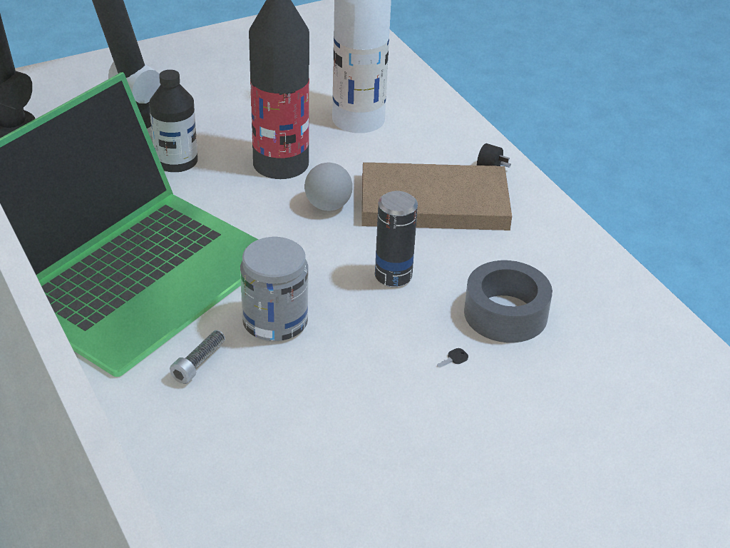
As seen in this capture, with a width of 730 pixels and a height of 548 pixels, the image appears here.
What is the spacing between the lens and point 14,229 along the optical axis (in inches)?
64.47

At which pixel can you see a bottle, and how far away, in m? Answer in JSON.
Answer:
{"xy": [173, 124], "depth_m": 1.836}

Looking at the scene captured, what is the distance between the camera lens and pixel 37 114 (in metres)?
2.004

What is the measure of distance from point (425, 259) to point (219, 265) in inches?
11.64

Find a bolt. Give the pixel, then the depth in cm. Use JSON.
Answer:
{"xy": [195, 358], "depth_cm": 155.1}

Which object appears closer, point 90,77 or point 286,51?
point 286,51

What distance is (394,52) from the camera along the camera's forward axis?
2.195 meters

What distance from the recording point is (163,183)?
5.965 feet

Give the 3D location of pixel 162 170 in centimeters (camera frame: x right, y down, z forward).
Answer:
(-30.2, -15.5, 181.5)

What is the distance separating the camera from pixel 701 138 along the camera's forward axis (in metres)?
3.312

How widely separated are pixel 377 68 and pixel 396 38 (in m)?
0.327

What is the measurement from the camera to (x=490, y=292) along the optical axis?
5.530 ft

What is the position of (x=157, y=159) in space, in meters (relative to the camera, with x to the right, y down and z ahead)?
(-0.308, -0.170, 1.808)

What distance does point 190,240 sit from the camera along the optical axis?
174.6 centimetres

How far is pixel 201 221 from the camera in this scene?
178.2cm

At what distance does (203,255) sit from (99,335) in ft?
0.677

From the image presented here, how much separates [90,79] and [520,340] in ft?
3.035

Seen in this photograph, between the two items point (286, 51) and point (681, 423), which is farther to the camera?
point (286, 51)

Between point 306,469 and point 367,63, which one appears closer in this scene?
point 306,469
